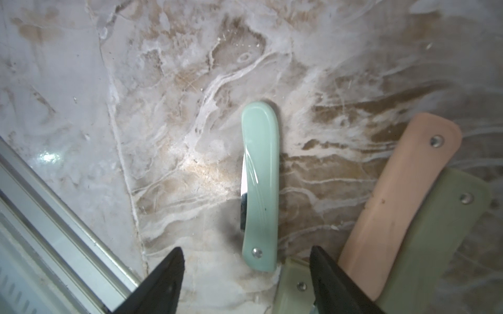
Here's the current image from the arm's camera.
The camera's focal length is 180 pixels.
Compared with the jaws, the peach knife located at (403, 195) is off to the right.
Compared with the jaws, the sage green knife located at (293, 282) is off to the right.
Aiming the tool tip at the mint knife located at (260, 185) without moving forward requires 7 millimetres to the right and 26 millimetres up.
Projected onto the approach axis, the distance from the fingertips to the mint knife located at (260, 185) comes to 25 millimetres.
